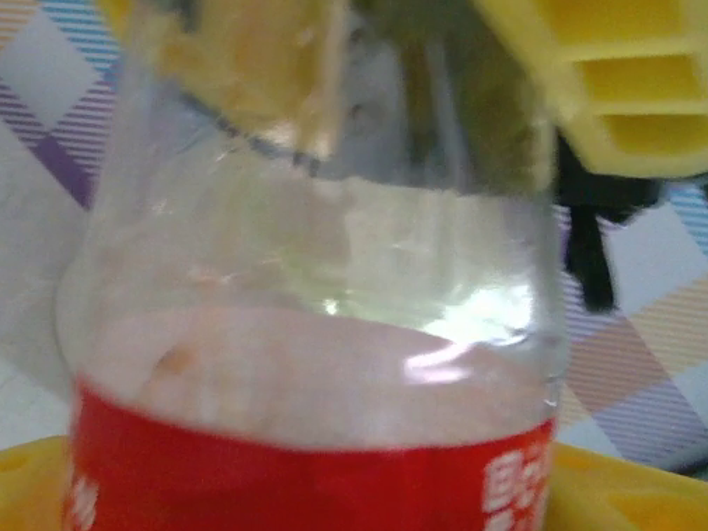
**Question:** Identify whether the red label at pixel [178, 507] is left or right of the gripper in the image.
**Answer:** left

